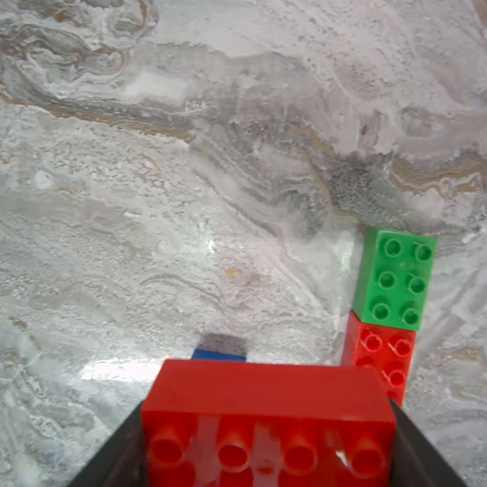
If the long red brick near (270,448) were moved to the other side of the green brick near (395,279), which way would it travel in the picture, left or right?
Right
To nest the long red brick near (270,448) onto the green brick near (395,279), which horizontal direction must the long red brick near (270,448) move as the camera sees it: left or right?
Right
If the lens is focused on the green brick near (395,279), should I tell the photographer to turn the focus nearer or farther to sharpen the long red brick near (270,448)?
Nearer
